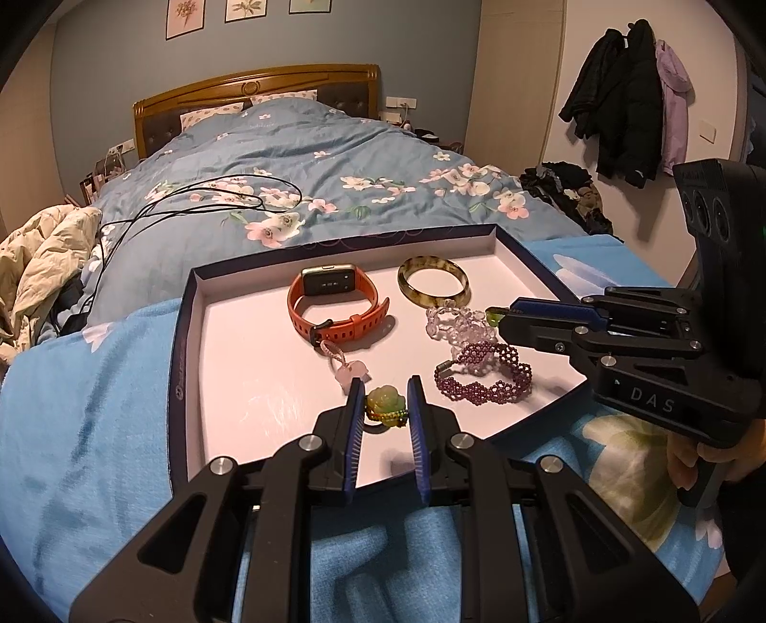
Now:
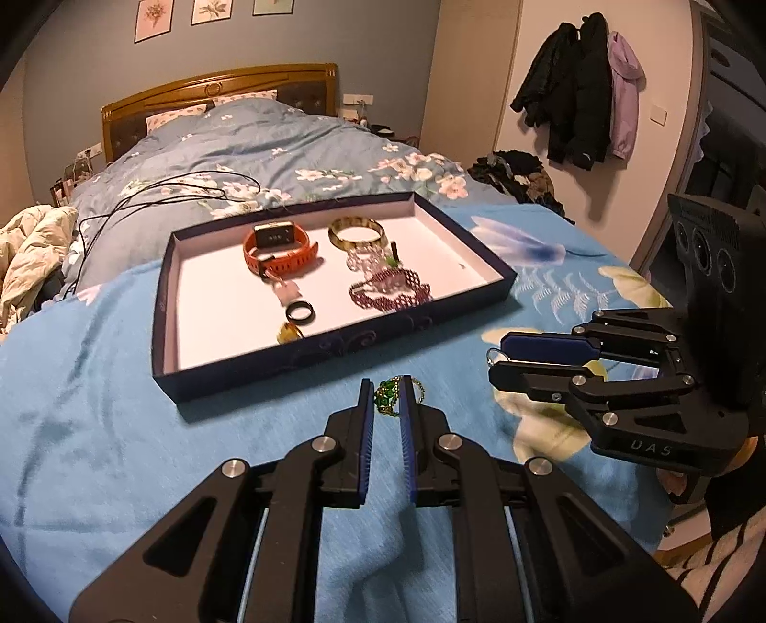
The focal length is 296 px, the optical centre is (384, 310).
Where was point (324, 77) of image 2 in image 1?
[366, 78]
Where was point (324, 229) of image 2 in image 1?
[392, 271]
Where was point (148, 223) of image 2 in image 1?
[173, 237]
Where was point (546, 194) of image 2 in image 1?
[595, 211]
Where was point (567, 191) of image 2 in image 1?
[616, 208]
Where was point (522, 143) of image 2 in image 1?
[570, 155]
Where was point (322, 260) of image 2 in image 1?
[393, 320]
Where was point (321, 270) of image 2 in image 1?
[393, 335]
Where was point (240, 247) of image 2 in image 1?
[282, 293]
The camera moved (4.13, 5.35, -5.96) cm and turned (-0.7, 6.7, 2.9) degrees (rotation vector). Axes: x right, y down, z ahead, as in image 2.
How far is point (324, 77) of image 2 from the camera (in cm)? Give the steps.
Match in image 1: (366, 78)
Lens distortion: too large to triangulate
Depth ~ 164.4 cm
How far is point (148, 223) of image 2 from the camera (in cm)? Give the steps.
Match in image 1: (173, 237)
Lens distortion: too large to triangulate
Depth ~ 38.9 cm
